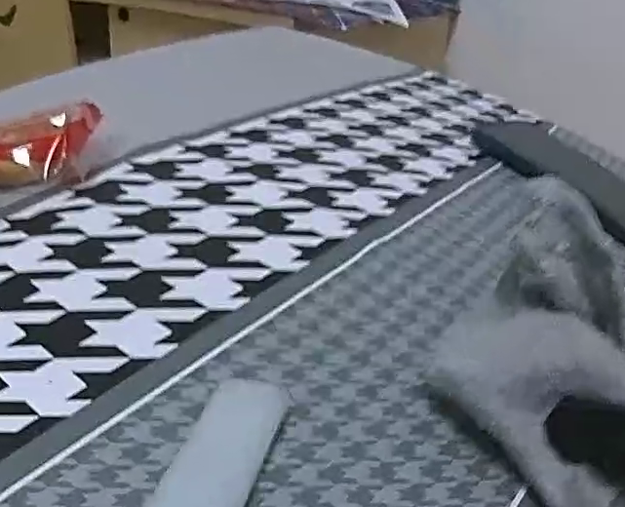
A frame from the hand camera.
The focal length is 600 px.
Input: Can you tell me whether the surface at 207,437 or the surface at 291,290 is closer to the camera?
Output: The surface at 207,437
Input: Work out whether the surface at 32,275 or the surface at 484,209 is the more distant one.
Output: The surface at 484,209
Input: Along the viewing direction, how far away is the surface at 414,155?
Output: 36.2 cm
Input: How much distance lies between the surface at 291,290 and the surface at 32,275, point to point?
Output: 9.9 cm
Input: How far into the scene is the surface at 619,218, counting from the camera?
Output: 32.5 cm
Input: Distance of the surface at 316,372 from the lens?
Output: 19.2 cm
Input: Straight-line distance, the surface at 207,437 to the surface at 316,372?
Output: 4.8 cm
